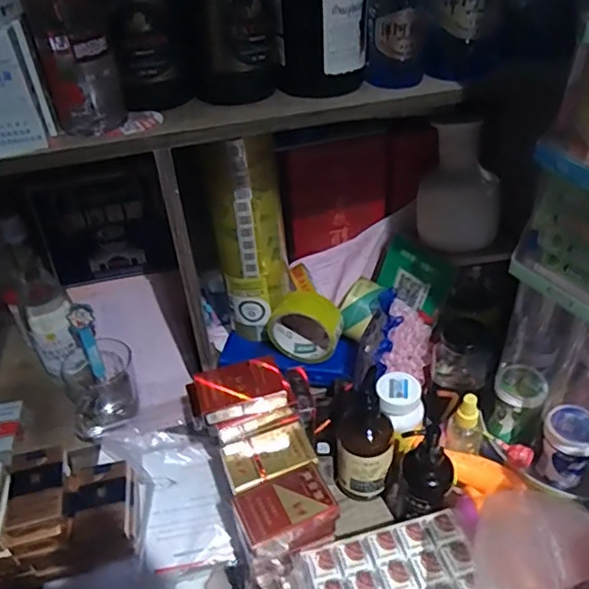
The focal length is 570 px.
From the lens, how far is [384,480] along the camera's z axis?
62.8cm

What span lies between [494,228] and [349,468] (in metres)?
0.36

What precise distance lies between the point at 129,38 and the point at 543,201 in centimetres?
38.3

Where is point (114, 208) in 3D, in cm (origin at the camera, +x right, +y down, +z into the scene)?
(-25.1, -11.9, 78.5)

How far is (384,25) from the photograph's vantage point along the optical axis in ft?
1.73

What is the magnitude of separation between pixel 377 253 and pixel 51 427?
0.50m

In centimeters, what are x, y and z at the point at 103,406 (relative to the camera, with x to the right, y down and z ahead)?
(-24.2, 14.2, 71.1)

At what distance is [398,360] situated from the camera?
0.68m

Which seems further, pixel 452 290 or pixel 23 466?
pixel 452 290

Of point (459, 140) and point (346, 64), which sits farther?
point (459, 140)

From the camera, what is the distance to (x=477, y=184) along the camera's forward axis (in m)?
0.70

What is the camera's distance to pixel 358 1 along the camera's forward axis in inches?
19.61

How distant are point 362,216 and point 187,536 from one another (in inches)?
18.52

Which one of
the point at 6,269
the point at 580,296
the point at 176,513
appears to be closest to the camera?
the point at 580,296

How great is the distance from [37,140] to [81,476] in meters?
0.36

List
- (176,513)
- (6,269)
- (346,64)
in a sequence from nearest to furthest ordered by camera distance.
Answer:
(346,64) < (176,513) < (6,269)

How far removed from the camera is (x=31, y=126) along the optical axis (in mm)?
471

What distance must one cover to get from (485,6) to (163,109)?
31.3cm

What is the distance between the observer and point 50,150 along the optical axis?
48.4 centimetres

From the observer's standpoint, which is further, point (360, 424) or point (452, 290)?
point (452, 290)

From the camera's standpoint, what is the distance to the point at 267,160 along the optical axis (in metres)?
0.65

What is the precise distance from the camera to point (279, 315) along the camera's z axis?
724 mm

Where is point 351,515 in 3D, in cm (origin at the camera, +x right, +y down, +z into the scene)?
(6.5, 25.5, 65.2)
